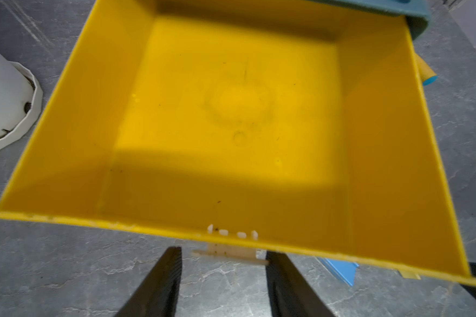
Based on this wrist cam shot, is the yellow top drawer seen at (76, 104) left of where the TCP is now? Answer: Yes
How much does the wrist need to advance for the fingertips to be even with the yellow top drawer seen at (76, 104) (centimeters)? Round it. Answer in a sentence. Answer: To be level with the yellow top drawer seen at (76, 104), the gripper must still advance 3 centimeters.
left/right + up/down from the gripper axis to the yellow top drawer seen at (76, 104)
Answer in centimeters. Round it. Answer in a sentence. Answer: It's 8 centimeters to the left and 7 centimeters up in the gripper's frame.
